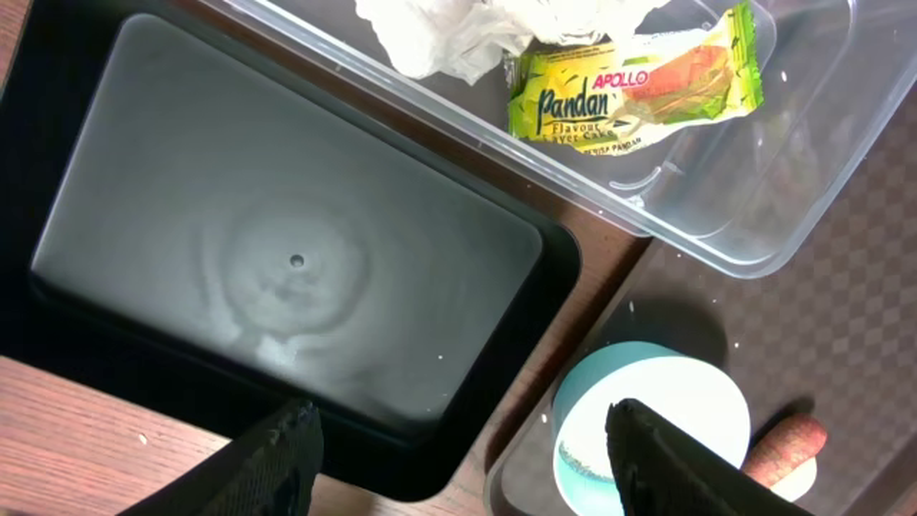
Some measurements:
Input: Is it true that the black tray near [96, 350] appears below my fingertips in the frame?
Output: no
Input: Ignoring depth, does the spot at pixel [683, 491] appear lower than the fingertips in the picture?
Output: yes
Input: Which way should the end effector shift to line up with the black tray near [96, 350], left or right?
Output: left
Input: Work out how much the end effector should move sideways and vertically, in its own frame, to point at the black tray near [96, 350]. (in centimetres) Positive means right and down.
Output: (-20.3, 8.6)
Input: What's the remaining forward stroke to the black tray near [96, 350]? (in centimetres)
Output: 13.6
